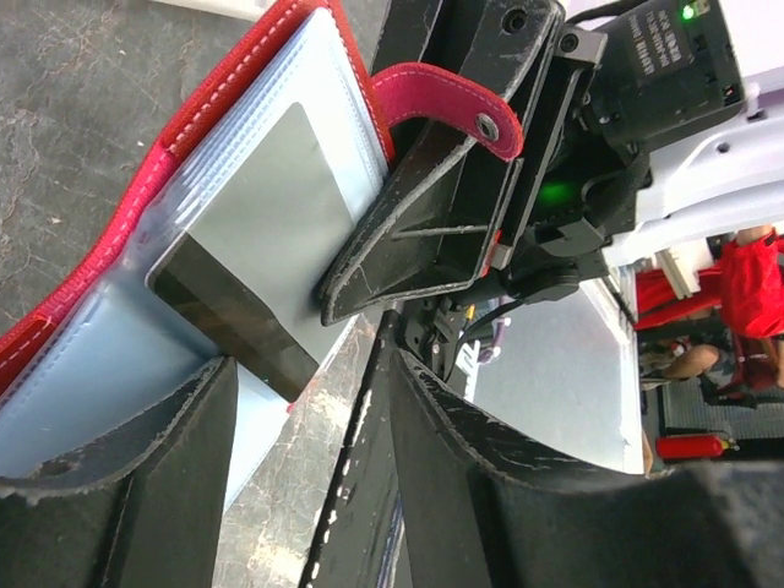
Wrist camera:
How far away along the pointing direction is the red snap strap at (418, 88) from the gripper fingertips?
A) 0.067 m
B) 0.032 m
A

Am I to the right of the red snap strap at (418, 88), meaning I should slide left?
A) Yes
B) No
B

